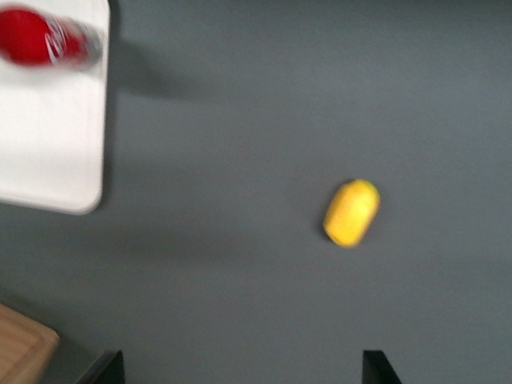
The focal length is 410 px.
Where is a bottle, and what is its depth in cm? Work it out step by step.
Position in the image: (26, 36)
Endpoints: (9, 61), (25, 6)
Span in pixels = √((25 - 9)² + (61 - 6)²) = 57 px
Real span ≈ 4.6 cm
Distance from the camera = focal length · real span / span in pixels = 410 · 4.6 / 57 = 33.1 cm
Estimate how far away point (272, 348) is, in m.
0.575
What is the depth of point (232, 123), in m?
0.473
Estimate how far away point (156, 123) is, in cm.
47.2
